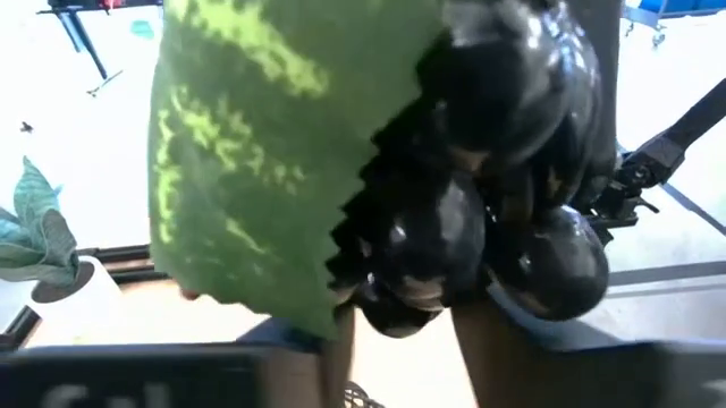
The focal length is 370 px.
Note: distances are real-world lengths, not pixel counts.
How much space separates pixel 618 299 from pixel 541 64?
178.4 cm

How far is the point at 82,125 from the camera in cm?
321.9

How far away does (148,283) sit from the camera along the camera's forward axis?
0.615 meters

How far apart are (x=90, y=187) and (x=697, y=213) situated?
355.5 centimetres

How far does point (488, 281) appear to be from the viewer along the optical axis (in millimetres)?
76

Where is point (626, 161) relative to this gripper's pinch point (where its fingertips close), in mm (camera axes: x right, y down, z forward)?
(399, -92, 463)

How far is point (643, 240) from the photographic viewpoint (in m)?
1.723

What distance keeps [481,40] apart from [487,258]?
0.040 metres

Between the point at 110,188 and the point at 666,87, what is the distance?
163.14 inches

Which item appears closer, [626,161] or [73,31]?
[626,161]

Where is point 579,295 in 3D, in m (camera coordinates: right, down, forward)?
(0.037, 0.015, 0.063)

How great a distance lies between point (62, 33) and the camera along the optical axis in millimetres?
3901

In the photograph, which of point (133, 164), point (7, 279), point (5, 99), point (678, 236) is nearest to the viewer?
point (7, 279)

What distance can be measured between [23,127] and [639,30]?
5.870 m

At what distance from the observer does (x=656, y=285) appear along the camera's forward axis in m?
1.516

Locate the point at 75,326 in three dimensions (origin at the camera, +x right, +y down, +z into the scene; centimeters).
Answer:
(-42.8, 17.5, 53.4)

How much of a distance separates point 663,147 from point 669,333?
3.829ft

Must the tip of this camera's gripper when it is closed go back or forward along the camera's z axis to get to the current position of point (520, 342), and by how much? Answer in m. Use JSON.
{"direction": "back", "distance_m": 0.048}

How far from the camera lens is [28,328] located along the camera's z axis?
551 mm

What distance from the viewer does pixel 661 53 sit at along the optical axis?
3.325m

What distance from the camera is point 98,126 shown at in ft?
10.427

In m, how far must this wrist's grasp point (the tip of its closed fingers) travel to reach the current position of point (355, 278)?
0.044

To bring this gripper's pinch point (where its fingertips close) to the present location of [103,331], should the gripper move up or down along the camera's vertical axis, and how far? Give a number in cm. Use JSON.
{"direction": "down", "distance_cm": 16.7}

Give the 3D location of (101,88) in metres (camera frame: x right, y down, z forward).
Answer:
(-2.909, -1.304, 3.988)

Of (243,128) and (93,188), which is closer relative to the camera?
(243,128)

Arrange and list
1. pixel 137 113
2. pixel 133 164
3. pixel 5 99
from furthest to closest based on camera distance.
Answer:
pixel 5 99
pixel 137 113
pixel 133 164

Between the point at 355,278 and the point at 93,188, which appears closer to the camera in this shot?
the point at 355,278
